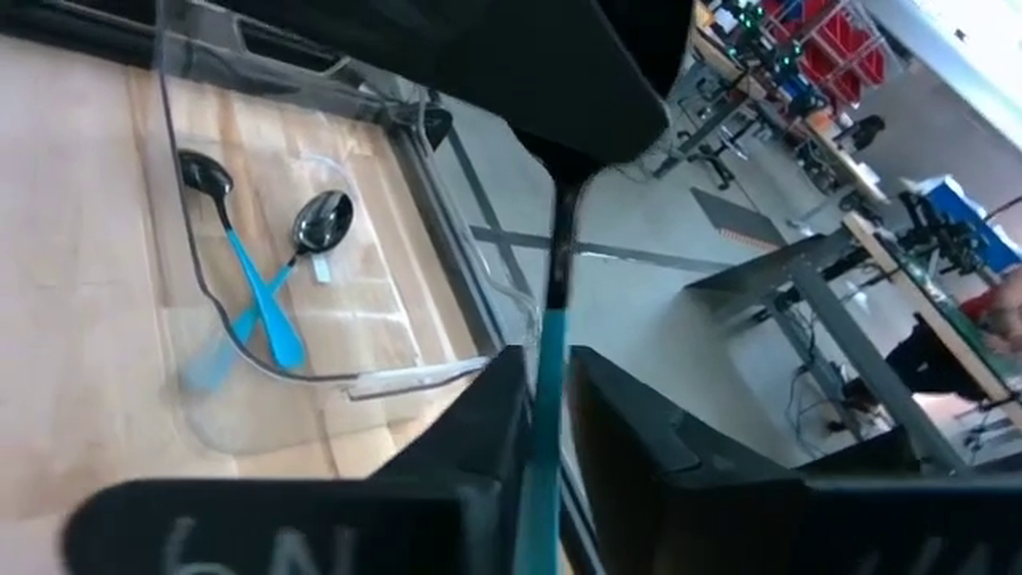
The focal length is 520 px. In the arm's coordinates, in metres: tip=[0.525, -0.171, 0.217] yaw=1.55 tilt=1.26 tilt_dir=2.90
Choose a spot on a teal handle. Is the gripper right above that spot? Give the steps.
Teal handle: at (546, 376)
Spot straight below the gripper: below the image
Gap right in the image ≈ -0.009 m
Gap up in the image ≈ -0.009 m, ignoring height (the point only appears above the landing spot because of the viewpoint)
Image right, in the arm's axes = (cos(yaw), sin(yaw)) = (cos(1.55), sin(1.55)) = (0.021, 1.000)
Image up, in the arm's axes = (-sin(yaw), cos(yaw)) = (-1.000, 0.021)
Move = gap right × image right + gap up × image up = -0.009 × (0.021, 1.000) + (-0.009) × (-1.000, 0.021) = (0.009, -0.009) m
Goal = tip + move = (0.525, -0.171) + (0.009, -0.009) = (0.534, -0.180) m
Distance to move = √(0.009² + (-0.009)²) = 0.013 m
Lined up (within 0.02 m)? 0.013 < 0.02, so yes
